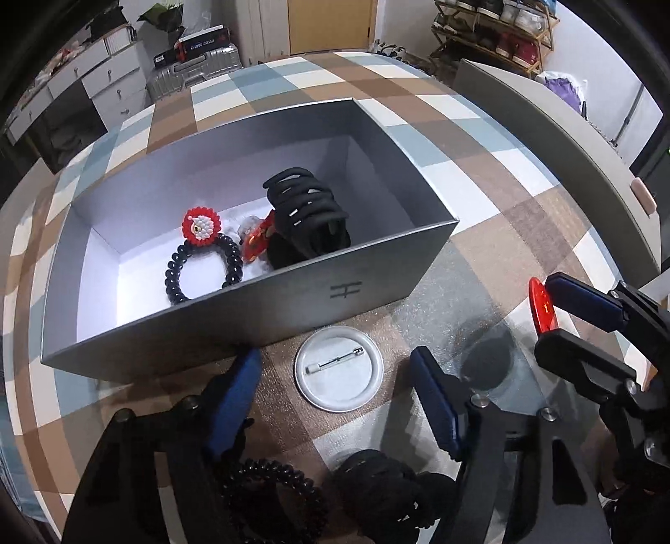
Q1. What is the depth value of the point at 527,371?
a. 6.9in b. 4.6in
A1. b

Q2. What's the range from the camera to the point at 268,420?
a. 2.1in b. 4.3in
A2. b

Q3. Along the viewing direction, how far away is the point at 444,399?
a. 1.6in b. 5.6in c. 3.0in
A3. c

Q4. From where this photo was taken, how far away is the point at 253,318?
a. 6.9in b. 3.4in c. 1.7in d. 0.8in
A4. b

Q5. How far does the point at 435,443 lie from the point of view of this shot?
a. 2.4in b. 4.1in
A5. b

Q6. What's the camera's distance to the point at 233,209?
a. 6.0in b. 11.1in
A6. a

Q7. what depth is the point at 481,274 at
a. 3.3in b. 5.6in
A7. b

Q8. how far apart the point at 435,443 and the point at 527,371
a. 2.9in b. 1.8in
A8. a

